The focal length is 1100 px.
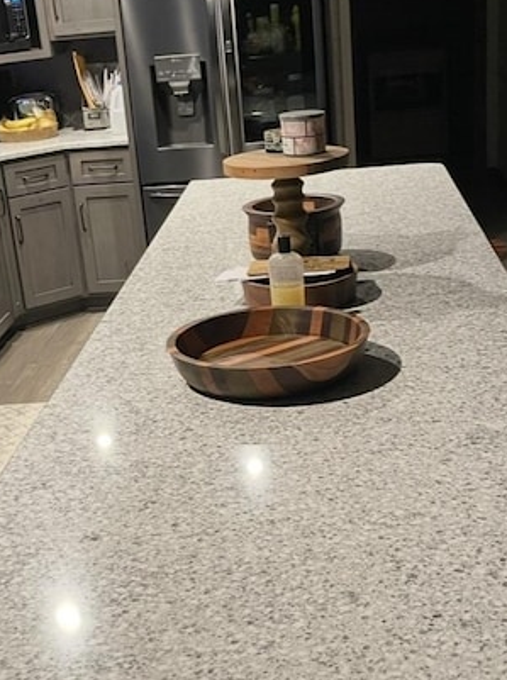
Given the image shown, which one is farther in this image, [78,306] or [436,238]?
[78,306]

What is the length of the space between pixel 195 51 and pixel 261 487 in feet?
12.6

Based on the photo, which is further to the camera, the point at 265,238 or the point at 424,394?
the point at 265,238

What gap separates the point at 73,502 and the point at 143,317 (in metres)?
0.93

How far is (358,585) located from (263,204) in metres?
1.70

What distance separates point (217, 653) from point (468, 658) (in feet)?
0.89

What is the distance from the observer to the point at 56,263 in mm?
5553

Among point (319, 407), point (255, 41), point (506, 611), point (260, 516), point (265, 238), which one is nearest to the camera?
point (506, 611)

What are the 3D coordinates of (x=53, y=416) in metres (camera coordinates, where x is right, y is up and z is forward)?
(-0.35, -0.14, 1.93)

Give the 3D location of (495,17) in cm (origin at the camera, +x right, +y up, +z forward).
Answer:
(174, 230, 797)

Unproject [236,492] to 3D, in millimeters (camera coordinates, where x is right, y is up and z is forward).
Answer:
(-25, -220, 1567)

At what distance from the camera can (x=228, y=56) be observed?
5.01 meters

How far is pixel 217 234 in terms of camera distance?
322 centimetres

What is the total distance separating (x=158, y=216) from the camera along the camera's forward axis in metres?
5.41

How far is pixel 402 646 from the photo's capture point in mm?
1184

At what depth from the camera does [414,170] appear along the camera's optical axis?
3897mm

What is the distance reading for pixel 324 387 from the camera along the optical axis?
1.94 meters

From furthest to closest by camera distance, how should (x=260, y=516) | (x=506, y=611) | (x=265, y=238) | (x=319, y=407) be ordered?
(x=265, y=238) → (x=319, y=407) → (x=260, y=516) → (x=506, y=611)

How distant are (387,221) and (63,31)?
10.3ft

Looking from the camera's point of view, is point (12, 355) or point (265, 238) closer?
point (265, 238)

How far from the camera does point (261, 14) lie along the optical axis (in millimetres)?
4998

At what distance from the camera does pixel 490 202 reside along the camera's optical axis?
7.48m

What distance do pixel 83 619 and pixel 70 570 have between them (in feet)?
0.40
